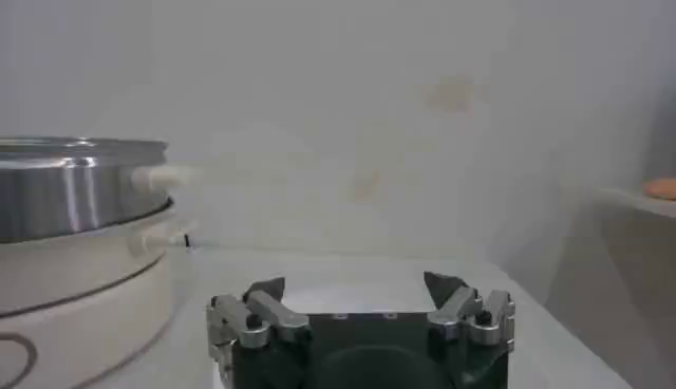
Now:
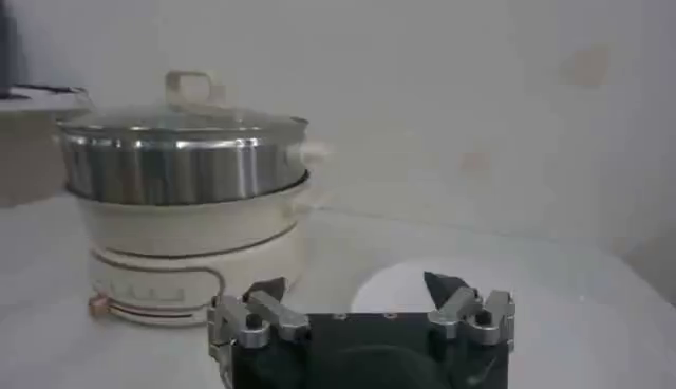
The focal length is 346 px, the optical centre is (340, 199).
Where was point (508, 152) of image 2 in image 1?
[398, 177]
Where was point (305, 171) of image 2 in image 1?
[168, 199]
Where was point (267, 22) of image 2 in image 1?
[144, 45]
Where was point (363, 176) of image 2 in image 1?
[257, 207]
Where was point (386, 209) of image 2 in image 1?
[283, 242]
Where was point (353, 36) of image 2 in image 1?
[239, 63]
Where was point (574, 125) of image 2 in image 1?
[452, 150]
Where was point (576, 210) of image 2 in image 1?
[462, 230]
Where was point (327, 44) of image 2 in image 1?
[212, 71]
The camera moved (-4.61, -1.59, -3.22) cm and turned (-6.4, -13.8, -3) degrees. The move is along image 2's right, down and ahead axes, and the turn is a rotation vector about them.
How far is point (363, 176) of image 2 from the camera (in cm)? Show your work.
In image 1: (257, 207)
Lens distortion: small
Corrected for the turn = (257, 207) rotated by (6.4, 13.8, 3) degrees = (342, 166)
Disparity in x = 342 − 363 = -21 px
Pixels from centre = 342 − 340 = 2 px
Depth = (focal length × move right − pixels from centre × move ahead) / disparity = (346 × (-4.61) − 2 × (-3.22)) / (-21) = (-1595.06 − (-6.44)) / (-21) = -1588.62 / (-21) = 75.6 cm
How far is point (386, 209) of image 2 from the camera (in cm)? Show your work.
In image 1: (283, 242)
Lens distortion: small
Corrected for the turn = (283, 242) rotated by (6.4, 13.8, 3) degrees = (366, 202)
Disparity in x = 366 − 386 = -20 px
Pixels from centre = 366 − 340 = 26 px
Depth = (focal length × move right − pixels from centre × move ahead) / disparity = (346 × (-4.61) − 26 × (-3.22)) / (-20) = (-1595.06 − (-83.72)) / (-20) = -1511.34 / (-20) = 75.6 cm
